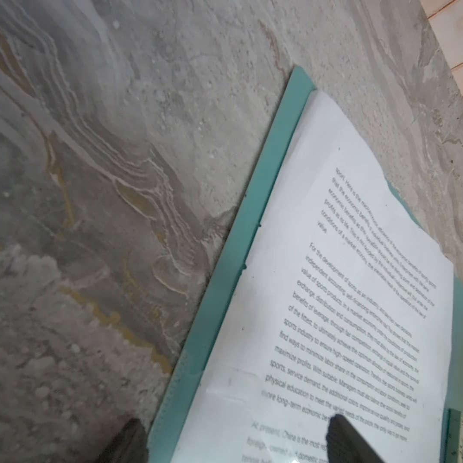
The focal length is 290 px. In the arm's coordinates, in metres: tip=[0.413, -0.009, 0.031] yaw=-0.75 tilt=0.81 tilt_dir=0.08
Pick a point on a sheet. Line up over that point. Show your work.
Sheet: at (334, 337)
Going straight down, the gripper lands at: (200, 414)
Offset right in the picture ≈ 0.084 m
Offset up in the picture ≈ 0.020 m
Picture right, in the arm's axes = (cos(yaw), sin(yaw)) = (cos(-0.75), sin(-0.75)) = (0.732, -0.682)
Picture up, in the arm's axes = (-sin(yaw), cos(yaw)) = (0.682, 0.732)
Move = offset right · picture right + offset up · picture up = 0.084 · (0.732, -0.682) + 0.020 · (0.682, 0.732) = (0.075, -0.043) m
New position = tip + move = (0.413, -0.009) + (0.075, -0.043) = (0.488, -0.052) m
Distance to move = √(0.075² + (-0.043)²) = 0.086 m
Lined up before moving (within 0.02 m)? 0.086 ≥ 0.02, so no
